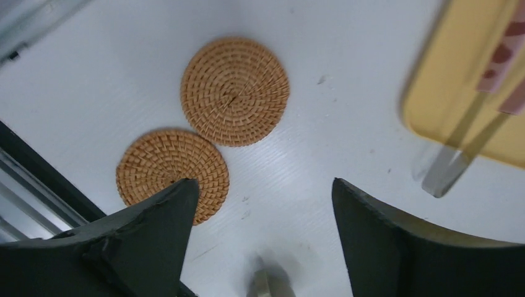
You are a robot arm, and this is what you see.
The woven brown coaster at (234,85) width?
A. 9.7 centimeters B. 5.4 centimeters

A

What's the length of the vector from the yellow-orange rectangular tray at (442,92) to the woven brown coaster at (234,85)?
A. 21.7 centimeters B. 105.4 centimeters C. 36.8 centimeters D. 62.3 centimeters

A

